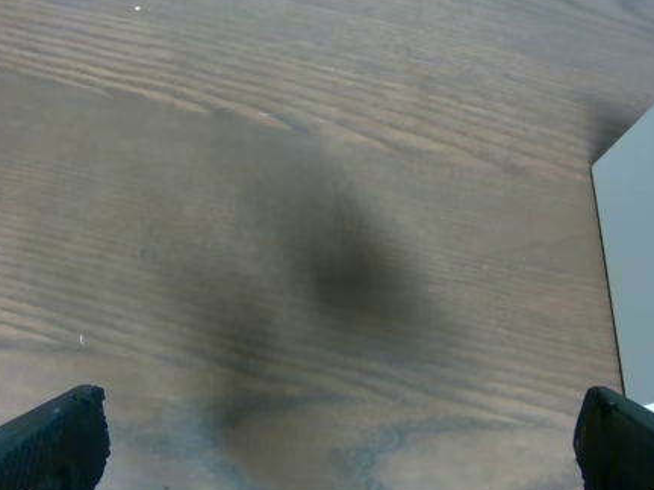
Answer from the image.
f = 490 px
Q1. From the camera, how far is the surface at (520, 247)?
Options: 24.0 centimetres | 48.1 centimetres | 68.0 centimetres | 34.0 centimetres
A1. 34.0 centimetres

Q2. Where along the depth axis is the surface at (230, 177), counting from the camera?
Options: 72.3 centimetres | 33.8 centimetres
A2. 33.8 centimetres

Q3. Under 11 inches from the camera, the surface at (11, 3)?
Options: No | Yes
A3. No

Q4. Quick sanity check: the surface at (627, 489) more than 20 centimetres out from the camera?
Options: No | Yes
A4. No

